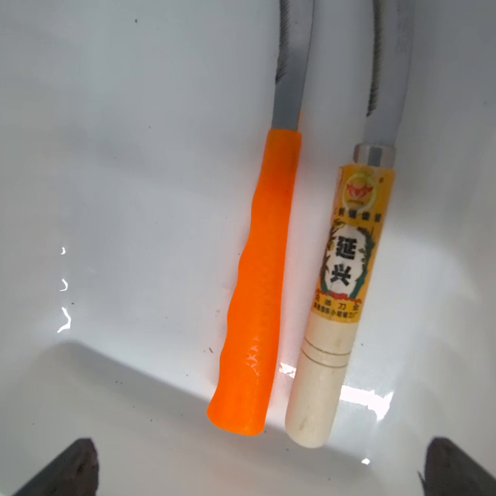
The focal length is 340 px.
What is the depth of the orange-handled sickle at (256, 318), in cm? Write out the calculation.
Real size ≈ 14.4 cm
Endpoints: (233, 432), (294, 131)
Size in the image = √((294 − 233)² + (432 − 131)²) = 307 px
Distance = focal length × real size / size in the image = 340 × 14.4 / 307 = 15.9 cm
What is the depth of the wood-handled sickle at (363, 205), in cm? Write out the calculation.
Real size ≈ 2.2 cm
Endpoints: (334, 200), (386, 210)
Size in the image = √((386 − 334)² + (210 − 200)²) = 53 px
Distance = focal length × real size / size in the image = 340 × 2.2 / 53 = 14.1 cm
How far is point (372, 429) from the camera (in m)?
0.181
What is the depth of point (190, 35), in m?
0.159
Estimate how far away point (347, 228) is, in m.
0.145
